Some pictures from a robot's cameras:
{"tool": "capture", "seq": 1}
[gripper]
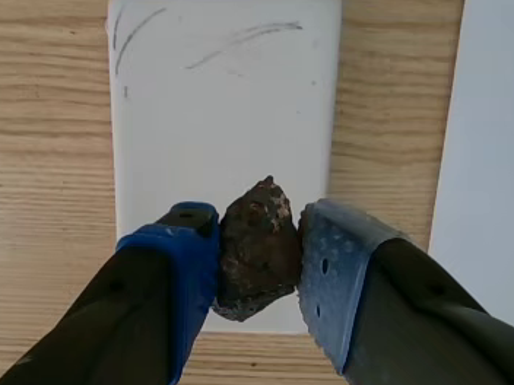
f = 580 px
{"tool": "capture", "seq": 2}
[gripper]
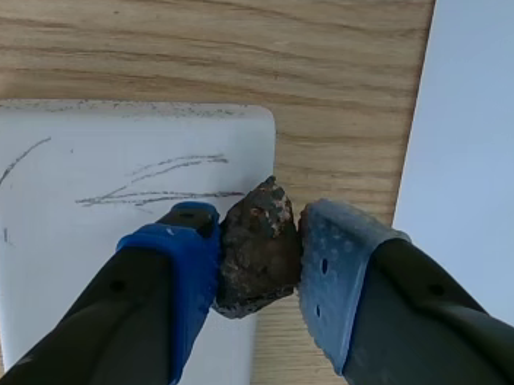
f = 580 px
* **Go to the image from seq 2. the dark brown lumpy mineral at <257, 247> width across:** 1.9 centimeters
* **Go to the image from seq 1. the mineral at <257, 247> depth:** 13.2 centimeters
